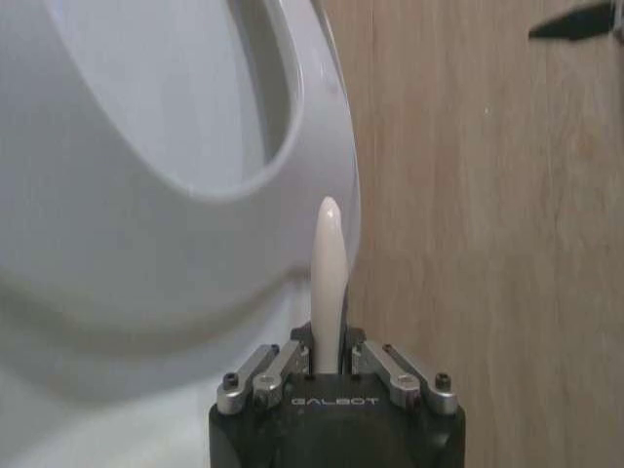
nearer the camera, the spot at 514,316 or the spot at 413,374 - The spot at 413,374
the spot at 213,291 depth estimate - 237 millimetres
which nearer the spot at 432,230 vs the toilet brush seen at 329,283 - The toilet brush seen at 329,283
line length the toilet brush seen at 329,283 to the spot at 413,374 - 61 millimetres
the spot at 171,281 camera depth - 209 millimetres
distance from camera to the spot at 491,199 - 534 millimetres
